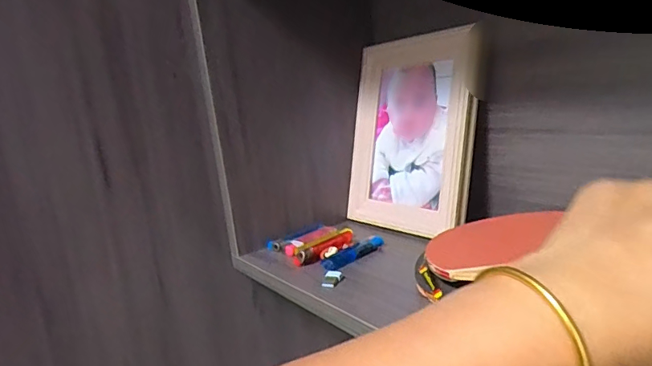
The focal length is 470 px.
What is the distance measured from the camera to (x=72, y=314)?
0.466 meters

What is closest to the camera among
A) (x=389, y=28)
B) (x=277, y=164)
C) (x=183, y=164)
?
(x=183, y=164)

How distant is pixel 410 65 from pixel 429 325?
0.422m

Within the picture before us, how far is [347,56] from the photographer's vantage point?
24.04 inches

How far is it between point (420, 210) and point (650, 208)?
0.346 metres

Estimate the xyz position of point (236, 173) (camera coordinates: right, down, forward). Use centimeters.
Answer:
(-10.2, -1.1, 53.4)

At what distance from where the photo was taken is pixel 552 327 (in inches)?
7.06

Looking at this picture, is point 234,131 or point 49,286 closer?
point 49,286

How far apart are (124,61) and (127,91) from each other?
0.102 ft

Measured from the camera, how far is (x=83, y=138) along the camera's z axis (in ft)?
1.489

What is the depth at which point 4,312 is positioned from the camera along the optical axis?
44.7 centimetres

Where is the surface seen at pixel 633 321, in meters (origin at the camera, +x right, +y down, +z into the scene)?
(0.117, 0.053, 0.179)

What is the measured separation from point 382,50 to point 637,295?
1.594 feet

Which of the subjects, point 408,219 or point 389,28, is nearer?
point 408,219

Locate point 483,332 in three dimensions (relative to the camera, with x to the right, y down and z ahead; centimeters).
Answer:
(6.3, 6.0, 18.8)

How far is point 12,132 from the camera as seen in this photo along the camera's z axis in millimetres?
427

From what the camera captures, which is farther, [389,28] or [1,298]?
[389,28]

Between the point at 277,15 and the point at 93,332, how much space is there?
0.392 m

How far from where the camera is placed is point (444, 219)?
50.5cm

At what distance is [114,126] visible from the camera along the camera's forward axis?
0.471 metres

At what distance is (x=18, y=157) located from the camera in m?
0.430

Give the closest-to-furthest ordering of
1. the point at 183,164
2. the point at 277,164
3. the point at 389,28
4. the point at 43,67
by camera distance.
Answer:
the point at 43,67 < the point at 183,164 < the point at 277,164 < the point at 389,28

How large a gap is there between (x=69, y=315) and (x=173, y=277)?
0.106 meters
